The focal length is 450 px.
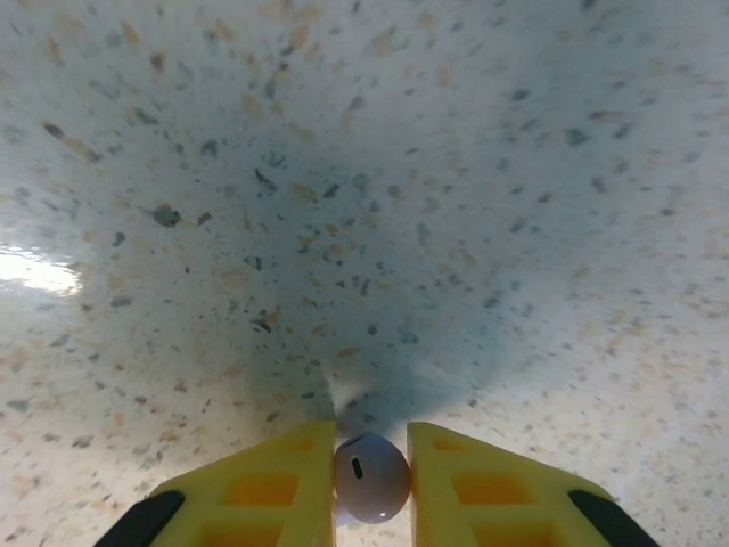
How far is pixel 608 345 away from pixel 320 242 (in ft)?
0.257

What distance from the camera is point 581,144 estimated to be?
8.1 cm

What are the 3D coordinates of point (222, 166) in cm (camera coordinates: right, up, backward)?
(-2.1, 1.6, -6.5)

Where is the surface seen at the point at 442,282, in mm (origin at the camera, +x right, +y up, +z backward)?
(15, -1, -86)

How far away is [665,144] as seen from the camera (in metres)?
0.086

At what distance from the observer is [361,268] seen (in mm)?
79

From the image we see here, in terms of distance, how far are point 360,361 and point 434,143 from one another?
1.72 inches

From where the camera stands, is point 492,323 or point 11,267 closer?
point 11,267

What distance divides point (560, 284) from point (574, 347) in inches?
0.78

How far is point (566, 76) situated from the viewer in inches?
2.91

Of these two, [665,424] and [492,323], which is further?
[665,424]

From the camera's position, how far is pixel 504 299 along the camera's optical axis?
0.092 meters

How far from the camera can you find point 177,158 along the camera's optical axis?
63 millimetres

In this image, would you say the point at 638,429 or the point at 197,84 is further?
the point at 638,429

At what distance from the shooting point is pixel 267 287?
7.6 cm

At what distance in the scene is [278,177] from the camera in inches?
2.69

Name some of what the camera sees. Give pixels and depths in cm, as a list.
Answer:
- lilac earbud (371,479): 8.3 cm

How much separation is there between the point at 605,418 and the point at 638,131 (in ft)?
0.258
